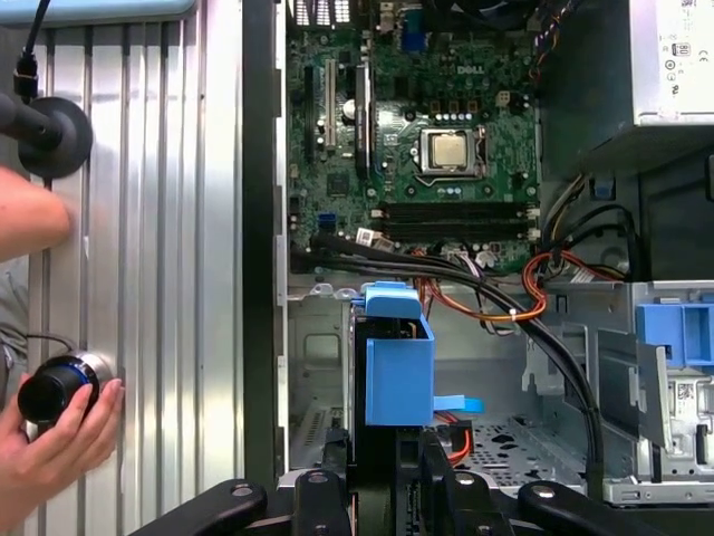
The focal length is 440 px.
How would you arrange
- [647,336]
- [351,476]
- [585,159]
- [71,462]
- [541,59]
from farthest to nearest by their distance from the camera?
[541,59] → [71,462] → [585,159] → [647,336] → [351,476]

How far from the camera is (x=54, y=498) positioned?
0.446 m

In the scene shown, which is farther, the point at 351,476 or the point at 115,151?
the point at 115,151

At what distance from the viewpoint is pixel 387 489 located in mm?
132

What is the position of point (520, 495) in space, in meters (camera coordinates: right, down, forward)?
(0.039, 0.053, 0.104)

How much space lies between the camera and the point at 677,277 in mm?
390

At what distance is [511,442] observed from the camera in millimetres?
383

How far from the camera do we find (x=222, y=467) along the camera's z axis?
44.1 centimetres

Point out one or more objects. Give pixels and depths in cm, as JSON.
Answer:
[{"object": "cage floor", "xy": [508, 441], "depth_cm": 38.7}, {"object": "blue carrier", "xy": [398, 370], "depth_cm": 12.5}]

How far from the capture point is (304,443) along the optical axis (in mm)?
330

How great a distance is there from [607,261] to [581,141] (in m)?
0.141

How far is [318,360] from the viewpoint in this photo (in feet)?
1.442

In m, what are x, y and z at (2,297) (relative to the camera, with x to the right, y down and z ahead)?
(-0.512, 0.035, 0.630)

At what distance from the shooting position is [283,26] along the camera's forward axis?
0.286 m

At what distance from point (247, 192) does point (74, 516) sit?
40.7 cm

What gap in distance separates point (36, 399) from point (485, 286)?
0.414m

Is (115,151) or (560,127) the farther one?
(115,151)

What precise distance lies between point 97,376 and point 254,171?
29.8 cm
